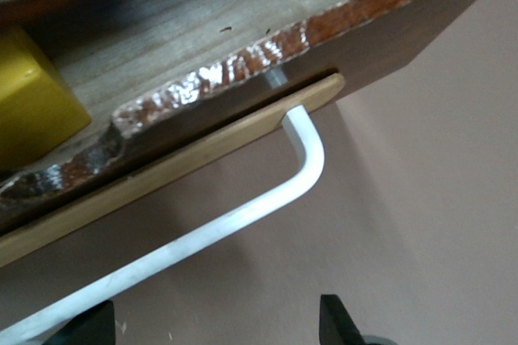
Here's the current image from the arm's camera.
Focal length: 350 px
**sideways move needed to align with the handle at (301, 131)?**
right by 0.035 m

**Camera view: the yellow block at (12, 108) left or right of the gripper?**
left

